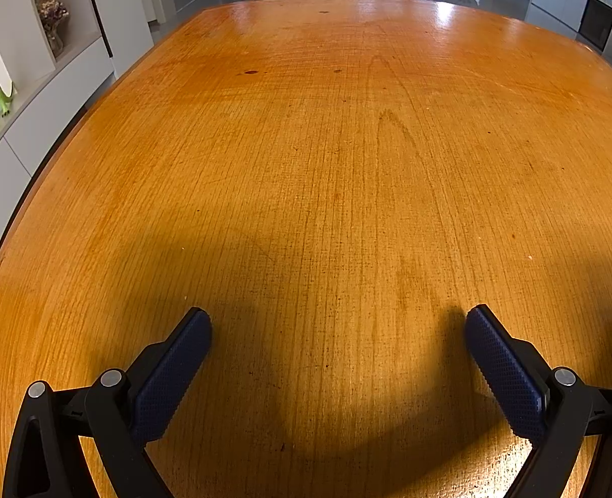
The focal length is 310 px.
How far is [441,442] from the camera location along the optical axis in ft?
0.279

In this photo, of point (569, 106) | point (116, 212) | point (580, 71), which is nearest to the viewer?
point (116, 212)

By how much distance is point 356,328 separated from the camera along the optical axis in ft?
0.364

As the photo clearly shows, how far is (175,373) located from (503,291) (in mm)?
126

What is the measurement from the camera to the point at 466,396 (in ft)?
0.303

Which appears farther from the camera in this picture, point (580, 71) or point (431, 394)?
point (580, 71)

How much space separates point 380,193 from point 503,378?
99mm

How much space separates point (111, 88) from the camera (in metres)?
0.258

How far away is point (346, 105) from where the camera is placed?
18.5 cm

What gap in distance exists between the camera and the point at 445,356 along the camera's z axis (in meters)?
0.101

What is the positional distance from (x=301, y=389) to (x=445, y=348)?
0.176ft

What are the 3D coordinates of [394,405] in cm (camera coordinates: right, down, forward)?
(2.9, 5.4, 9.5)

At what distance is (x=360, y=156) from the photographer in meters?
0.158

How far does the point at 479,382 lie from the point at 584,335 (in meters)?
0.060

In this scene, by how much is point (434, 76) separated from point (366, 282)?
0.189m

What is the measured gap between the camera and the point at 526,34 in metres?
0.299

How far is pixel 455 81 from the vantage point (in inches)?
7.92

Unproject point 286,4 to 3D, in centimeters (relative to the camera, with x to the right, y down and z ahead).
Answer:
(-4.1, -35.3, 35.4)

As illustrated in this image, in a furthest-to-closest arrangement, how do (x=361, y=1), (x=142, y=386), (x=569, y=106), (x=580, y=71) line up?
(x=361, y=1)
(x=580, y=71)
(x=569, y=106)
(x=142, y=386)

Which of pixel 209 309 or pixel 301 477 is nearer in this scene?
pixel 301 477

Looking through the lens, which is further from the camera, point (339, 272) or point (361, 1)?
point (361, 1)

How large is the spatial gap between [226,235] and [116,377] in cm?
8.3

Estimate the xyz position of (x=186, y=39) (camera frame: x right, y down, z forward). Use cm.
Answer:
(-15.8, -25.5, 30.6)
